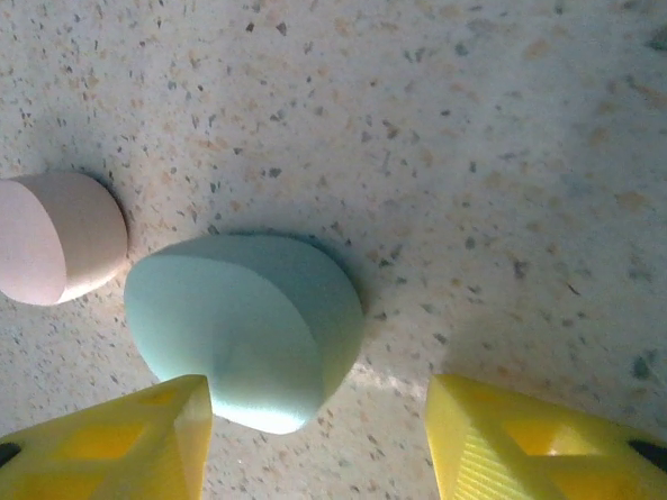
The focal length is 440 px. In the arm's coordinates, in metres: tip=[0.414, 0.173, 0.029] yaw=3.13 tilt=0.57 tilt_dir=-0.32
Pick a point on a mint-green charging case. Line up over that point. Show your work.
Mint-green charging case: at (244, 325)
Where the gripper would land: (318, 398)
Gap right in the image ≈ -0.011 m
Gap up in the image ≈ 0.018 m
Image right, in the arm's axes = (cos(yaw), sin(yaw)) = (cos(3.13), sin(3.13)) = (-1.000, 0.012)
Image up, in the arm's axes = (-sin(yaw), cos(yaw)) = (-0.012, -1.000)
Move = gap right × image right + gap up × image up = -0.011 × (-1.000, 0.012) + 0.018 × (-0.012, -1.000) = (0.011, -0.018) m
New position = tip + move = (0.414, 0.173) + (0.011, -0.018) = (0.425, 0.155) m
Distance to move = √(0.011² + (-0.018)²) = 0.021 m
Lined up before the move (within 0.02 m)? 0.021 ≥ 0.02, so no
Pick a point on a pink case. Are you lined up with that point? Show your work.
Pink case: at (50, 236)
Where the gripper would land: (318, 398)
Gap right in the image ≈ -0.081 m
Gap up in the image ≈ 0.026 m
Image right, in the arm's axes = (cos(yaw), sin(yaw)) = (cos(3.13), sin(3.13)) = (-1.000, 0.012)
Image up, in the arm's axes = (-sin(yaw), cos(yaw)) = (-0.012, -1.000)
Move = gap right × image right + gap up × image up = -0.081 × (-1.000, 0.012) + 0.026 × (-0.012, -1.000) = (0.081, -0.027) m
New position = tip + move = (0.414, 0.173) + (0.081, -0.027) = (0.495, 0.146) m
Distance to move = √(0.081² + (-0.027)²) = 0.085 m
Lined up (within 0.02 m)? 0.085 ≥ 0.02, so no
